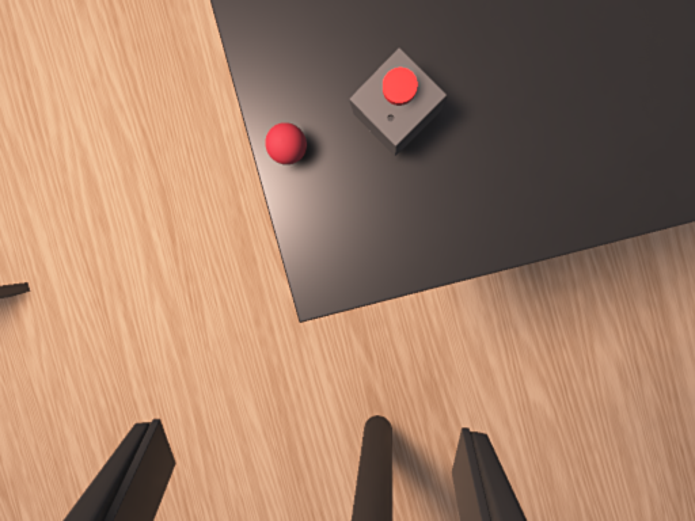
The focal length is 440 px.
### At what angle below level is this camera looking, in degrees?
84 degrees

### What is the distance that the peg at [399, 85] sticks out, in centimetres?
0.9 cm

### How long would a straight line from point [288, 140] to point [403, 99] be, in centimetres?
11.1 cm

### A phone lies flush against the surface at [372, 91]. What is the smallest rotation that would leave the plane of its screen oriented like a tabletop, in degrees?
0 degrees

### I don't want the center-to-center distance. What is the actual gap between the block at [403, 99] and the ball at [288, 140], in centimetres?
5.2 cm

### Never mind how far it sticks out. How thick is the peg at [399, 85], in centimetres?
3.0 cm

